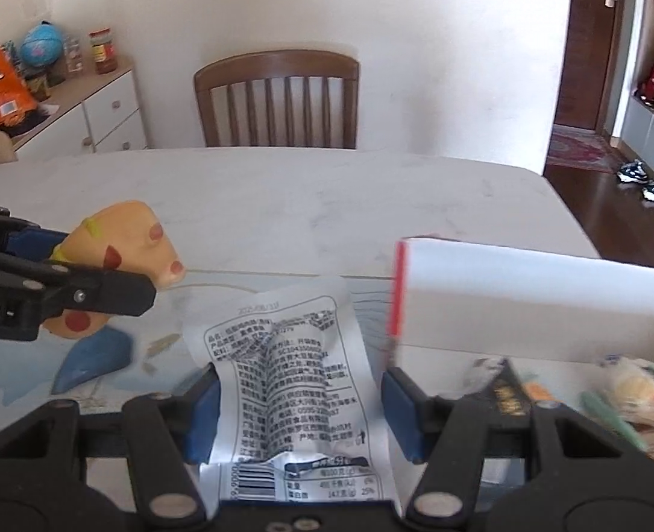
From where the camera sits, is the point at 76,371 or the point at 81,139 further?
the point at 81,139

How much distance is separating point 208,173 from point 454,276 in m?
0.43

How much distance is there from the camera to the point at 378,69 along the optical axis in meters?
1.19

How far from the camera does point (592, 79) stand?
2522 millimetres

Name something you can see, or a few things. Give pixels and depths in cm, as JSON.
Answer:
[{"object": "pale marble-look table", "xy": [317, 198], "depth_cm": 56.6}]

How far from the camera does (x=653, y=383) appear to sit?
0.26m

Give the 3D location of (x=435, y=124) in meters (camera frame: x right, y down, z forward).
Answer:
(0.326, -0.422, 1.270)

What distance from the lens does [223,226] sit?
1.712ft

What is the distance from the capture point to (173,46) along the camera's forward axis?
116.9 cm

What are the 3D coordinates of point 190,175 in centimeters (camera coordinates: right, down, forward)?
(-19.8, -13.2, 62.4)

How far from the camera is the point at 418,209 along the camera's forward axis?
544mm

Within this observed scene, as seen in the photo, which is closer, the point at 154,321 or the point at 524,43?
the point at 154,321

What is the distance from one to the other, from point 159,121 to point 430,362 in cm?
127.8

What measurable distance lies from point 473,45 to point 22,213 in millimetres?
1162

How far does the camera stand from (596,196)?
209.1 centimetres

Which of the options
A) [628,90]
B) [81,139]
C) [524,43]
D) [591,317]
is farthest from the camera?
[628,90]

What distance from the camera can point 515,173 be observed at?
622 millimetres

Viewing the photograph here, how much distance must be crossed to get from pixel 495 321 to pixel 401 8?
1.04 meters
